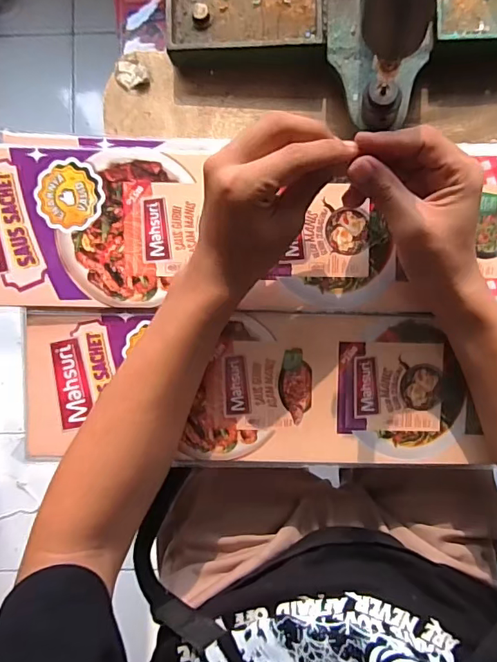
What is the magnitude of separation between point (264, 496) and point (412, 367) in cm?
22.1

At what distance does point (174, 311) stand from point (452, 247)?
0.651 ft

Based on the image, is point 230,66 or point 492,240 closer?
point 492,240

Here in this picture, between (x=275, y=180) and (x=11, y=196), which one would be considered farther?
(x=11, y=196)

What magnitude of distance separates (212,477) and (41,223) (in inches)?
11.51

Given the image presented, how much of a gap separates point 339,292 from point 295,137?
13.5cm

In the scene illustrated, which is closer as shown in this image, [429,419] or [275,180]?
[275,180]

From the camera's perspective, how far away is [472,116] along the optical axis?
40.7cm

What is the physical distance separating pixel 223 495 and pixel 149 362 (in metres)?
0.23

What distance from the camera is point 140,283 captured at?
1.382ft

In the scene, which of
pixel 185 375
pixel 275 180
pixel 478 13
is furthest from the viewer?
pixel 478 13

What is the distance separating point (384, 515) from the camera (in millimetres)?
464

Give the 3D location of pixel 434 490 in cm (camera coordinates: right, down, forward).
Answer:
(18.4, 15.7, 44.0)

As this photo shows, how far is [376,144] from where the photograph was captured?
30.4 cm

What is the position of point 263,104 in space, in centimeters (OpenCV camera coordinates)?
(1.8, -20.0, 44.0)

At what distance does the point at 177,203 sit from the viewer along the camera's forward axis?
41.8 cm

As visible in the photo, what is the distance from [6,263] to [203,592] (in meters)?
0.35

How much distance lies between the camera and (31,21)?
135.4 cm

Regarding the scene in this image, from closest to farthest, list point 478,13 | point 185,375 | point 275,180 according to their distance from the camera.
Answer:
point 275,180
point 185,375
point 478,13

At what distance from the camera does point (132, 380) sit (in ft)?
1.17

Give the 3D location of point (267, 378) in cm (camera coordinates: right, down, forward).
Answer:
(2.0, 4.2, 41.2)

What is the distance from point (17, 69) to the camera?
1360mm

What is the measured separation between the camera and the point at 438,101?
0.42 metres
